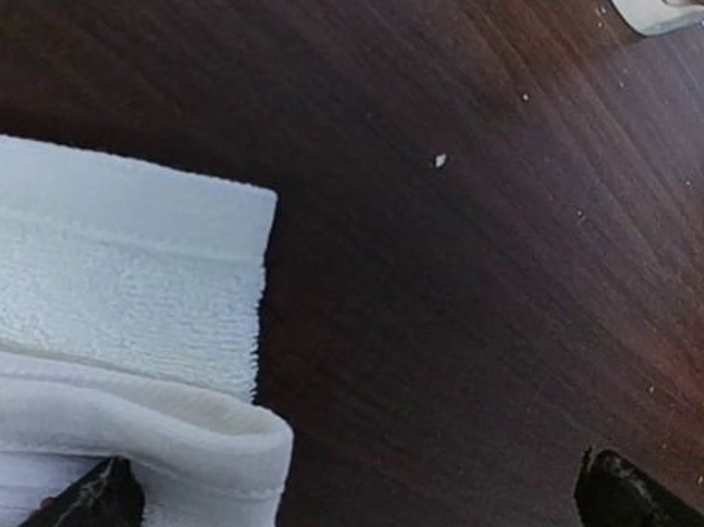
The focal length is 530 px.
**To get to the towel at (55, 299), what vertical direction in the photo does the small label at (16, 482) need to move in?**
up

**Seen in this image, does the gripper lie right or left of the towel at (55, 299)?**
right

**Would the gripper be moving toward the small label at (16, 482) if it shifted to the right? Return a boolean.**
false

